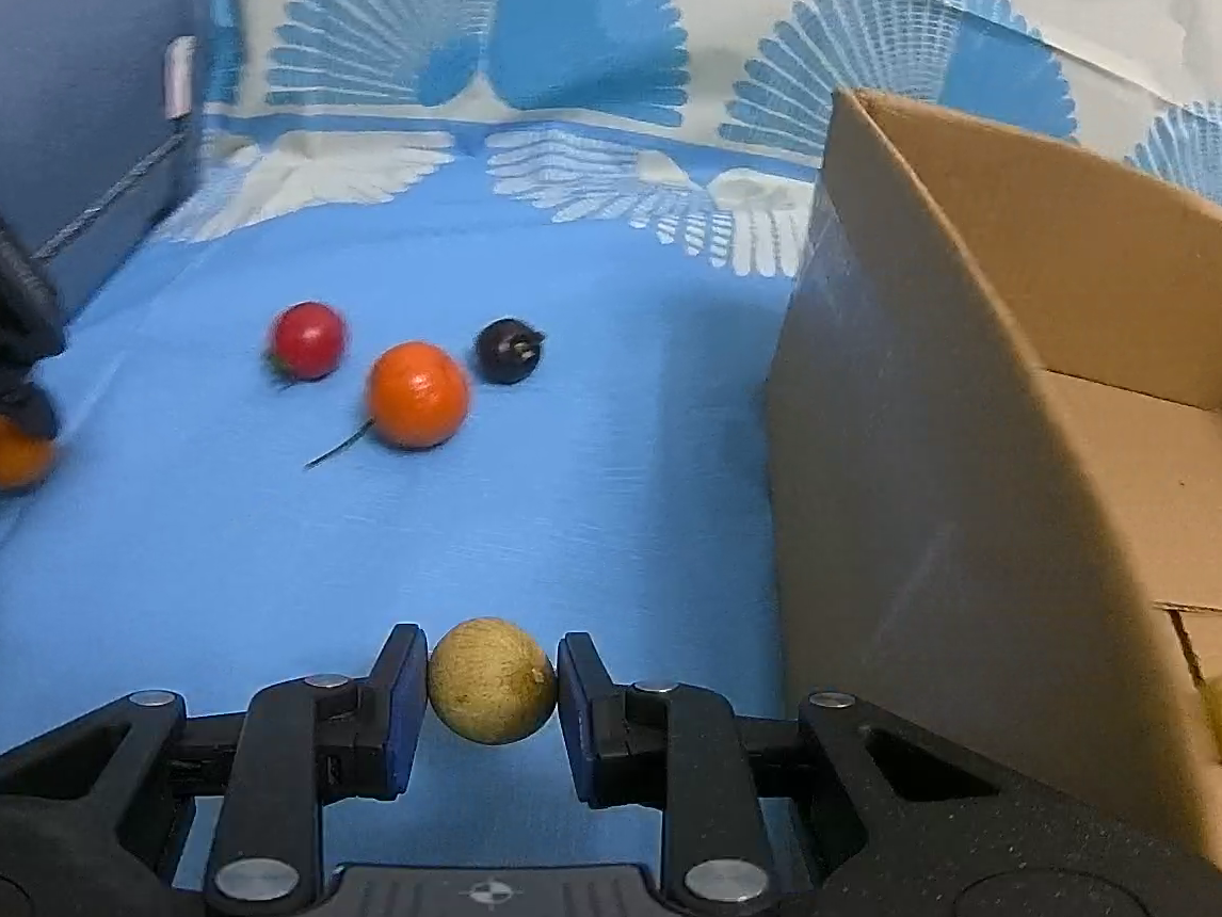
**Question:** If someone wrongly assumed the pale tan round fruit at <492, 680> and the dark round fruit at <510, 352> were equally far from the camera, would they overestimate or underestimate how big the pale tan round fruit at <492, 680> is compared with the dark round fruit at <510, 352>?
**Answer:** Overestimate

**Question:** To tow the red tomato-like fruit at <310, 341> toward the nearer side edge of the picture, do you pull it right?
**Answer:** No

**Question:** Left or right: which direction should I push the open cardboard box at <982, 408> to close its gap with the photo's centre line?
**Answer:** Left

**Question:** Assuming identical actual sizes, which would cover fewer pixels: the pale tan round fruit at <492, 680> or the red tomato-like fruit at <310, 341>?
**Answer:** The red tomato-like fruit

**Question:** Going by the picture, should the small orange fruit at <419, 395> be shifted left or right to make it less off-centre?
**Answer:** Right

